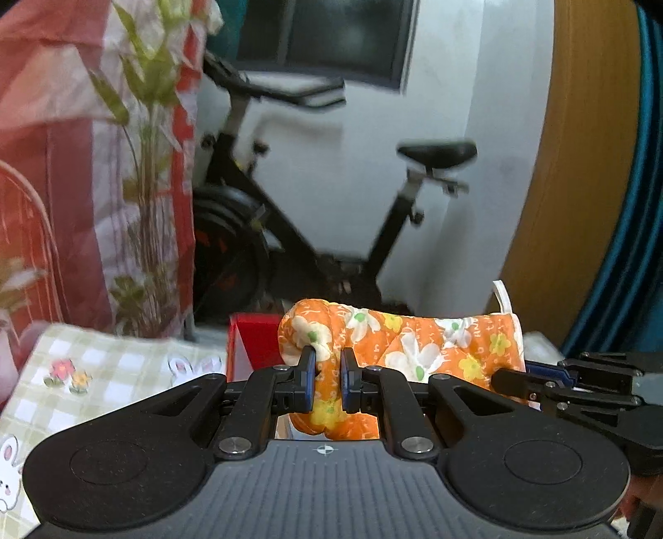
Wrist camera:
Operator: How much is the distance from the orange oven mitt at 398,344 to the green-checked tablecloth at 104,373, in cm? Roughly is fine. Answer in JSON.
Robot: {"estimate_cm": 37}
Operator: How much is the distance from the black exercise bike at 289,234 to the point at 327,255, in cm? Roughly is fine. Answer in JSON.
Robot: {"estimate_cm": 22}
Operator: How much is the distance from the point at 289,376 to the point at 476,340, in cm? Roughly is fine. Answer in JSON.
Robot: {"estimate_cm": 16}
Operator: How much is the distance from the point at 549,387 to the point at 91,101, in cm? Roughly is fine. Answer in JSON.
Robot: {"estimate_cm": 67}
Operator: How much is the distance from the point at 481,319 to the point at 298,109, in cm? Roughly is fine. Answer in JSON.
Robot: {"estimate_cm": 109}
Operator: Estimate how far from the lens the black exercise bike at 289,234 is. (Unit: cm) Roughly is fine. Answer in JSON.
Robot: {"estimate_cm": 98}
